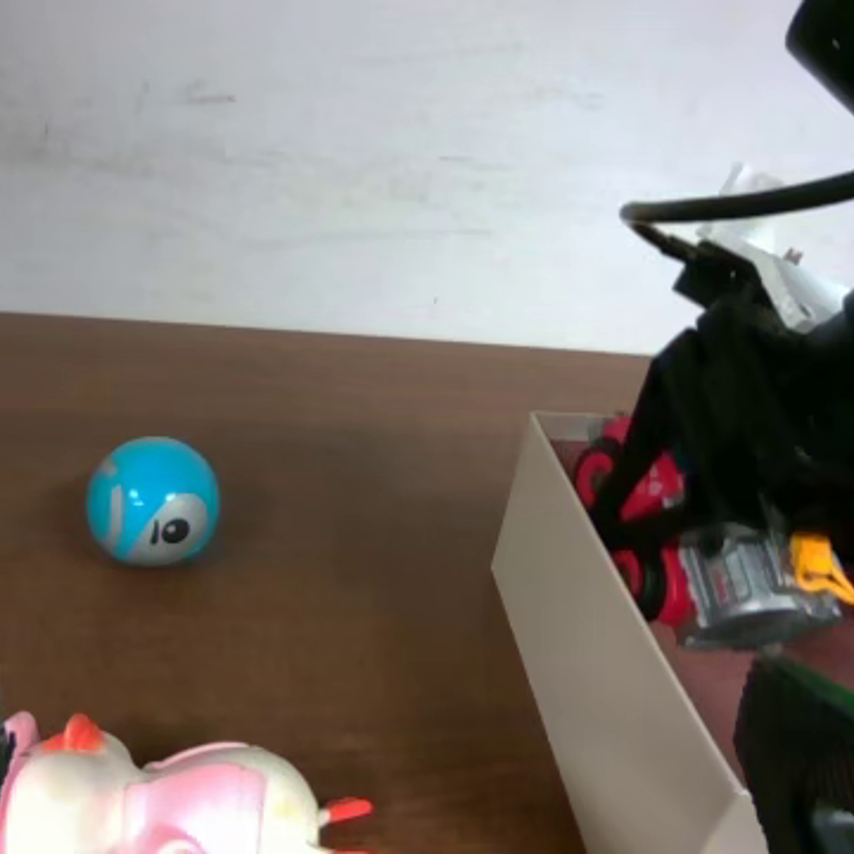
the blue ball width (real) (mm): 55
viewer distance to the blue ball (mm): 332
